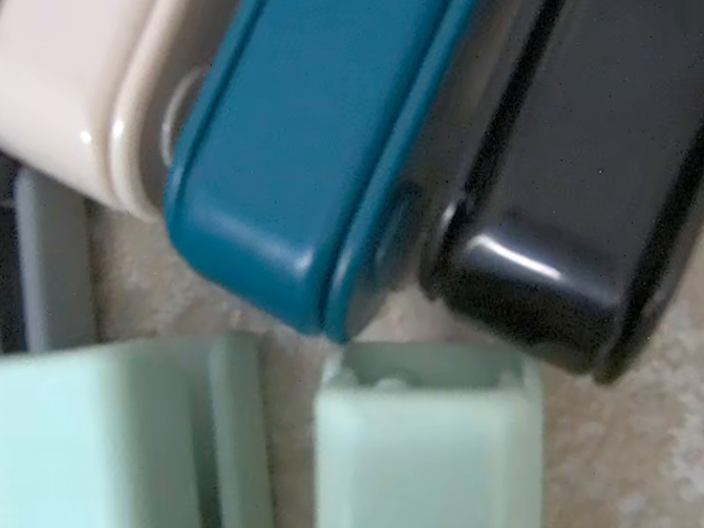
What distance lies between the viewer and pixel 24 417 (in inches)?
3.43

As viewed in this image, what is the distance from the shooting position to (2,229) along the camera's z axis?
0.11 meters

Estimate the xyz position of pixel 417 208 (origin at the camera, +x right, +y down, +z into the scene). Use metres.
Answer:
(0.009, -0.006, 0.088)

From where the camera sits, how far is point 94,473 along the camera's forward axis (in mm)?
84

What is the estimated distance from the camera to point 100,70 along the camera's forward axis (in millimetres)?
95

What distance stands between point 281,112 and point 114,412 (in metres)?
0.04

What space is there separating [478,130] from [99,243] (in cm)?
7.6

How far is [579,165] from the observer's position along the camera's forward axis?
79 millimetres

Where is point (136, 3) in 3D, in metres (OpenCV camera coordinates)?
(-0.026, -0.030, 0.094)

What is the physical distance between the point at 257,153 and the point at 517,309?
36 mm

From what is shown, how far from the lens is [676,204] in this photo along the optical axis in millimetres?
79

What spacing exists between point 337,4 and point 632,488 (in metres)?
0.08

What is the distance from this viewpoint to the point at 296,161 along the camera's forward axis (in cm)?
8.8

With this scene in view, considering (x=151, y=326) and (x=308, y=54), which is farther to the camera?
(x=151, y=326)

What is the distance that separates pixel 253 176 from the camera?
0.09 metres

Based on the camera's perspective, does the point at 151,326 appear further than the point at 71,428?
Yes

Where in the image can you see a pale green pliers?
(425, 526)

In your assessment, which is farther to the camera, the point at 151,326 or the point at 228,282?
the point at 151,326
